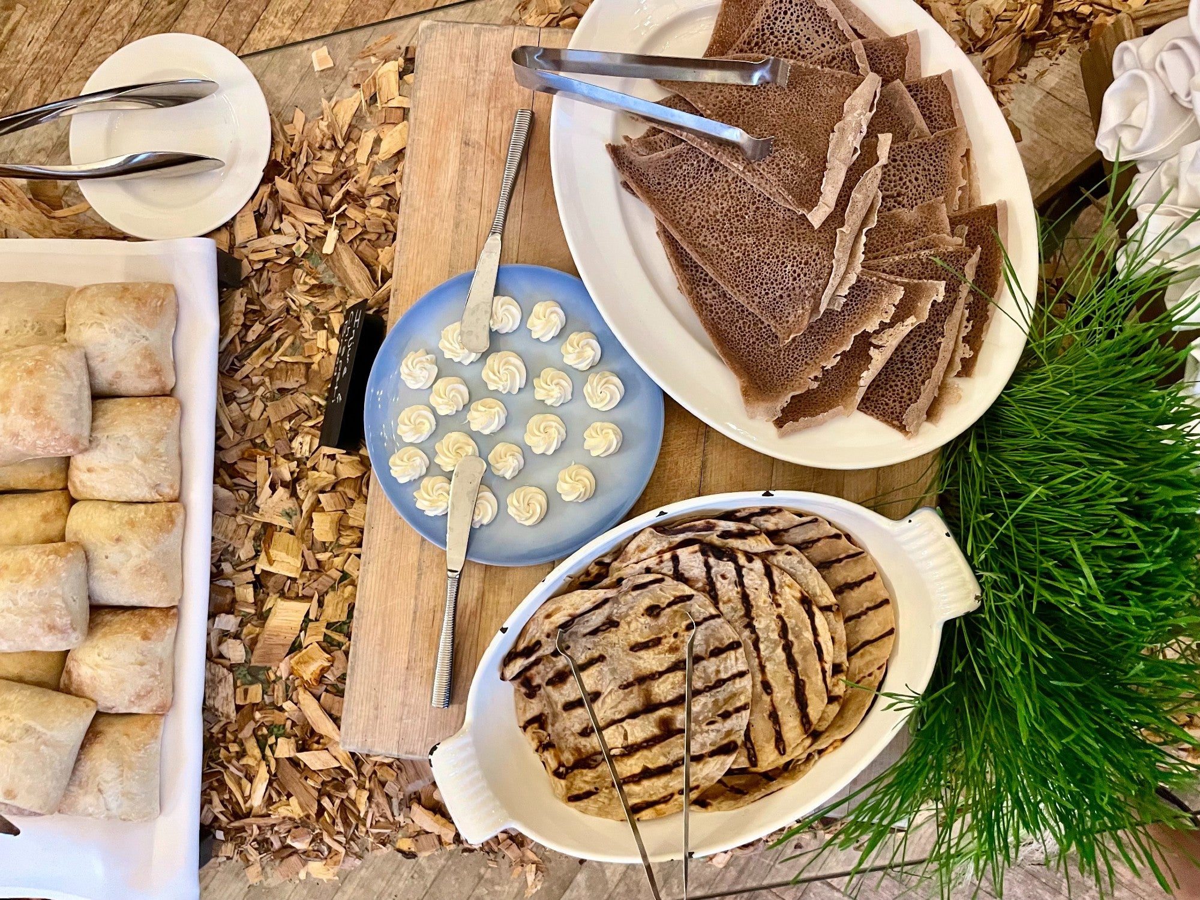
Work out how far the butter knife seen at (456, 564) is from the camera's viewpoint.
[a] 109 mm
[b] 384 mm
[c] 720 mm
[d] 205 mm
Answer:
[c] 720 mm
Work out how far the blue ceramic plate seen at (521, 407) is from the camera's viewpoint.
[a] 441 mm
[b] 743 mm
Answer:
[b] 743 mm
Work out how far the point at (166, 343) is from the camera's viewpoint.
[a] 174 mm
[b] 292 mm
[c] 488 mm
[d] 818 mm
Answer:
[d] 818 mm
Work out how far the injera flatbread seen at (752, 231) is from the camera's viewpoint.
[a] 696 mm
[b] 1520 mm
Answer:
[a] 696 mm
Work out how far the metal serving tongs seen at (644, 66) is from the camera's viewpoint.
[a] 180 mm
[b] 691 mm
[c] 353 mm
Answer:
[b] 691 mm
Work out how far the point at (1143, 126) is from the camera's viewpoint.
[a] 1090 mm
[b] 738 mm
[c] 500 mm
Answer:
[b] 738 mm
